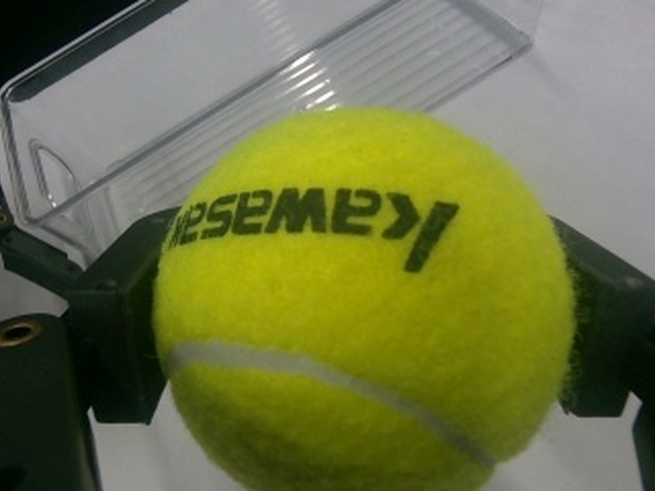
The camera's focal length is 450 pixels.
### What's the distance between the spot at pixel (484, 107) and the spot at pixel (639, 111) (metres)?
Approximately 0.069 m.

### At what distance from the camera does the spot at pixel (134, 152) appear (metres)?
Approximately 0.278 m.

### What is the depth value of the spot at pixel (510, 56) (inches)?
Approximately 9.6 in.

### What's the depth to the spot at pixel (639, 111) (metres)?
Approximately 0.212 m.

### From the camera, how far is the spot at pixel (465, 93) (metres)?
Approximately 0.241 m.

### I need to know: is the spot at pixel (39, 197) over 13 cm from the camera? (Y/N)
Y.

